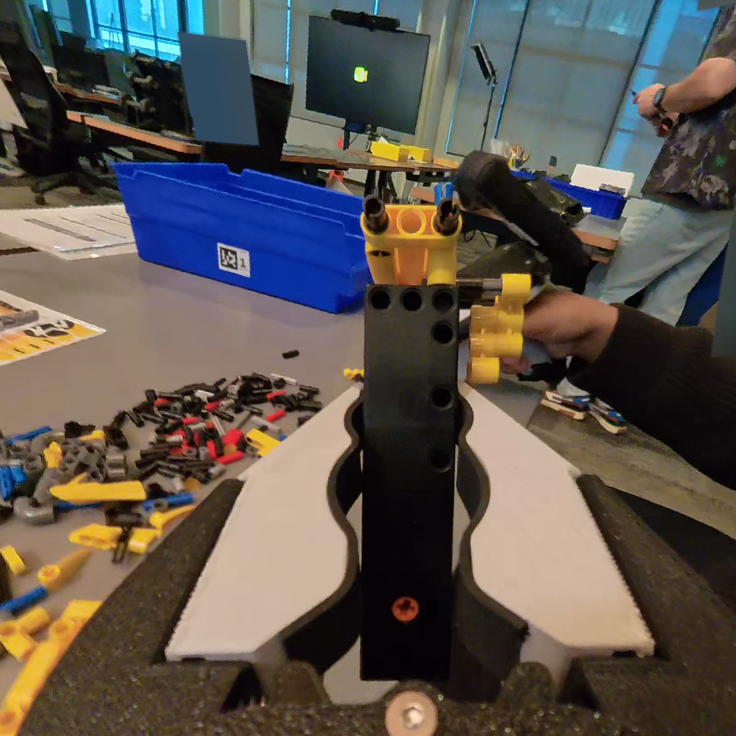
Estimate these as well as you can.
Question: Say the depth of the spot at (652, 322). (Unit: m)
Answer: roughly 0.351m

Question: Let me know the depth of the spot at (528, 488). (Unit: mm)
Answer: roughly 86mm

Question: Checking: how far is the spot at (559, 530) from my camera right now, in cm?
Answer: roughly 7.5cm

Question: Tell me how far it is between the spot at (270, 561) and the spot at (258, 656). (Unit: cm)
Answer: roughly 1.6cm

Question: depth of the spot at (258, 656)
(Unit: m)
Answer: roughly 0.059m

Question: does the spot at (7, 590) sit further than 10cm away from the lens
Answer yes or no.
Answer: yes

